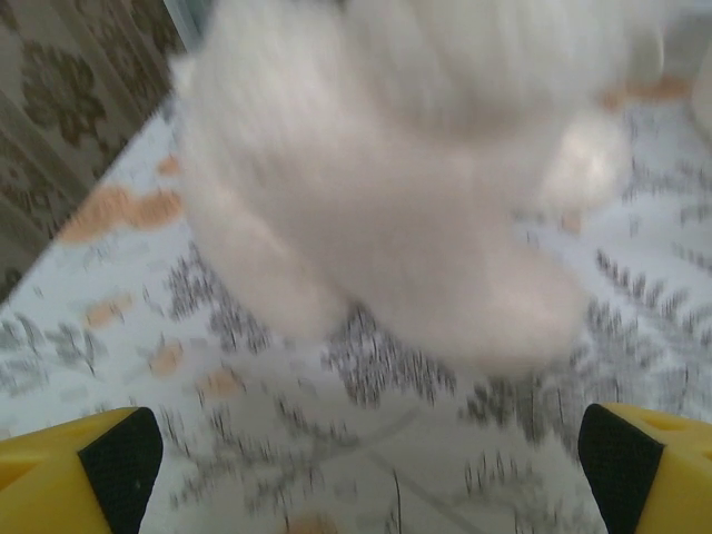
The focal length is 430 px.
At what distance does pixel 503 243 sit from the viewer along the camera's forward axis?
0.121 metres

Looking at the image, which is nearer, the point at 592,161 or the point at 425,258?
the point at 425,258

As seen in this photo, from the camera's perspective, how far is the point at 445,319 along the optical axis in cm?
12.6

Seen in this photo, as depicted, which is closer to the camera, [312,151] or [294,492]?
[312,151]

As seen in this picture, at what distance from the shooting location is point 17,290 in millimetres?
217

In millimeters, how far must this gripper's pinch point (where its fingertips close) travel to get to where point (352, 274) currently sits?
42

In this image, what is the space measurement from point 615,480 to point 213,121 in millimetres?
127

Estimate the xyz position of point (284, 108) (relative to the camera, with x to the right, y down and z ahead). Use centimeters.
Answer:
(-1.7, -3.5, 9.6)

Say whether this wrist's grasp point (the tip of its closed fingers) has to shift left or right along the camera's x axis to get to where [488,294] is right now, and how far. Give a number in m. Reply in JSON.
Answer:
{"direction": "right", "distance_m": 0.035}

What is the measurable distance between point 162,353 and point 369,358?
0.088m

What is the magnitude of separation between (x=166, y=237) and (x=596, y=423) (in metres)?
0.207

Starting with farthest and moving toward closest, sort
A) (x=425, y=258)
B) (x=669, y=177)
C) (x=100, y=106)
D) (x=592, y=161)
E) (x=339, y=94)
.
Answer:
1. (x=100, y=106)
2. (x=669, y=177)
3. (x=592, y=161)
4. (x=425, y=258)
5. (x=339, y=94)

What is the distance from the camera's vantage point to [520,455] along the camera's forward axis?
135 mm

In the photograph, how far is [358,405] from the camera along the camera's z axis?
153mm

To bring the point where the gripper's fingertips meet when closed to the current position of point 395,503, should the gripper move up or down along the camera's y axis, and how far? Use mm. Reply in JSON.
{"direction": "down", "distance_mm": 38}

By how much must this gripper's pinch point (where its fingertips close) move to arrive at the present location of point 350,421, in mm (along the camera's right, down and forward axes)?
(-5, 19, 57)

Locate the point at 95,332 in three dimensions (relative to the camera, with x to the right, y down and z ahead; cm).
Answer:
(-11.9, 2.9, 19.3)

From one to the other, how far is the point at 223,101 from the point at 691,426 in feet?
0.405

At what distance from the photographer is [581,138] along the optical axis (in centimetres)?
16.5

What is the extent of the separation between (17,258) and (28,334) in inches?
4.51

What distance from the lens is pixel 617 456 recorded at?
3.15 inches

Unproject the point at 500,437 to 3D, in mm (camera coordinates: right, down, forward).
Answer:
(45, 55, 139)

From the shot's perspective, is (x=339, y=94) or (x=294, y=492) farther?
(x=294, y=492)

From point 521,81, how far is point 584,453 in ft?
0.252

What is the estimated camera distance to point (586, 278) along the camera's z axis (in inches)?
6.68

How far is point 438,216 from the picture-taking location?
9.9 centimetres

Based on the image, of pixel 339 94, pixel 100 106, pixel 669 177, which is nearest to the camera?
pixel 339 94
